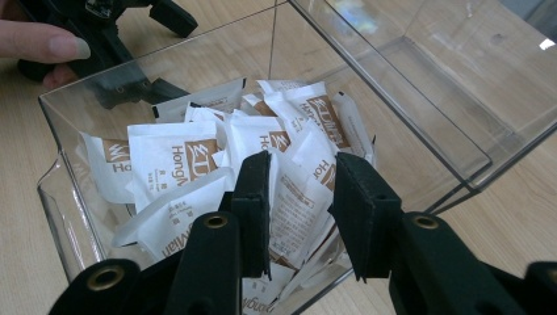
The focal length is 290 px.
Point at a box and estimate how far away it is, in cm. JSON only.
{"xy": [442, 66], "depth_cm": 30.7}
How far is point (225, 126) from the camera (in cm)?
16.8
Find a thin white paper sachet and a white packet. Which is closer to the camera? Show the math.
Thin white paper sachet: pixel (159, 227), depth ≈ 13.3 cm
White packet: pixel (172, 147), depth ≈ 16.4 cm
Depths: 13.3 < 16.4
Closer to the camera: thin white paper sachet
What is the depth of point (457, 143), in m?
0.13
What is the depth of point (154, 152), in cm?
16.0
